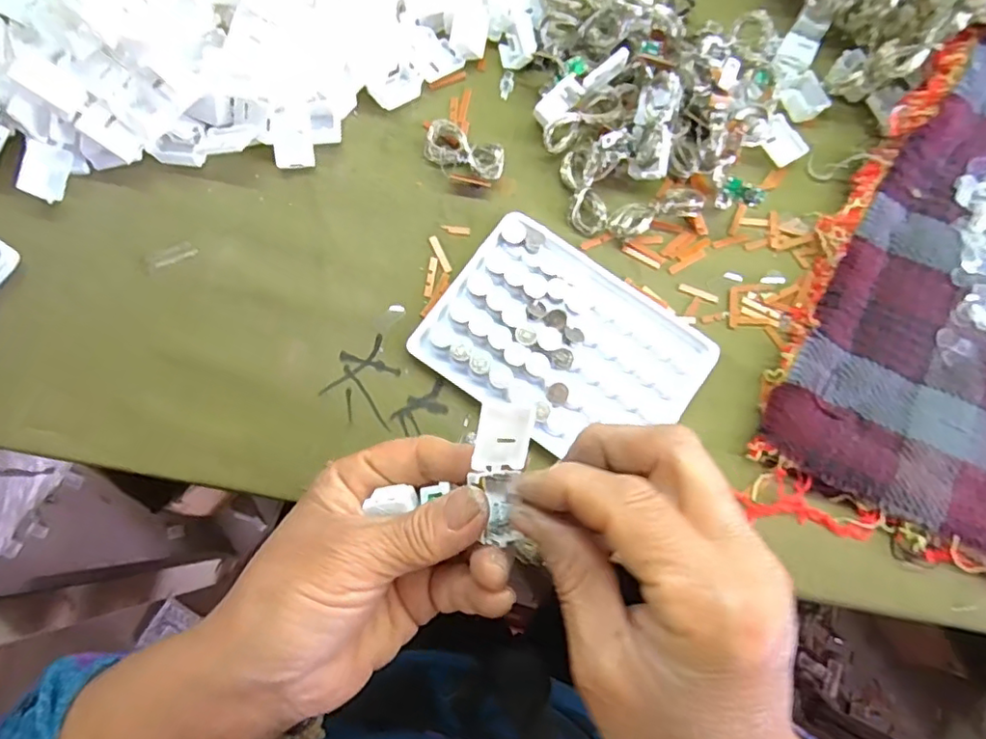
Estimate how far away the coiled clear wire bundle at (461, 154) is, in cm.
32.1
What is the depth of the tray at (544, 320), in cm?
29.9
